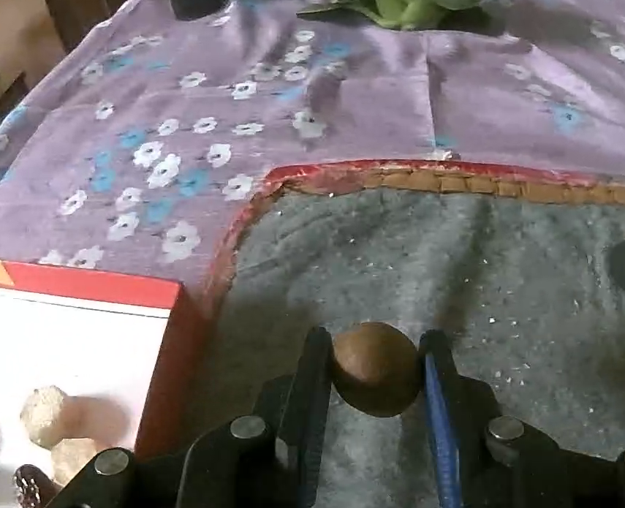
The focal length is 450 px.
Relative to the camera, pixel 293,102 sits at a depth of 11.7 inches.
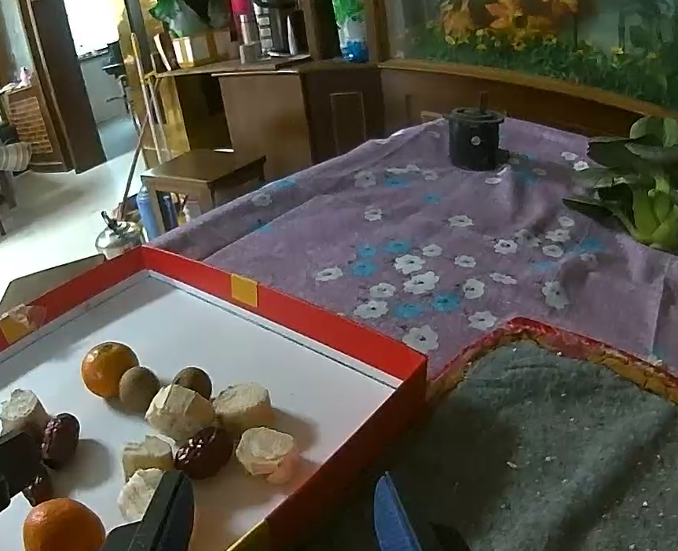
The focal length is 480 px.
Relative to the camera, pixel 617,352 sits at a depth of 10.1 inches.
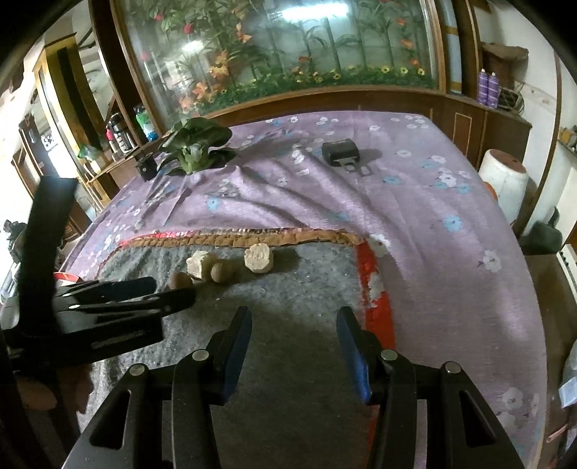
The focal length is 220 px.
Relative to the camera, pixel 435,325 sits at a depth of 5.2 inches.
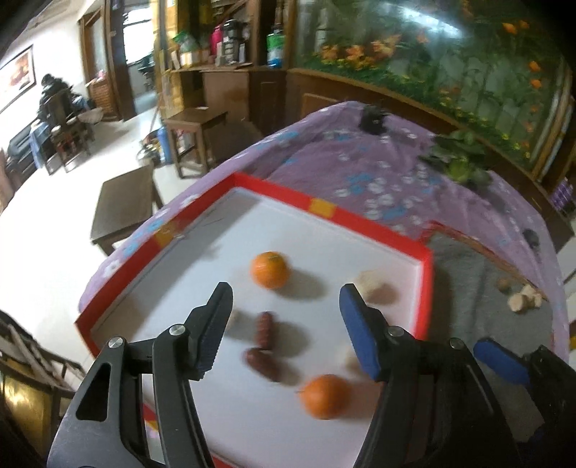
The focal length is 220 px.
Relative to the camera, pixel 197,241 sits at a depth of 8.8 inches.
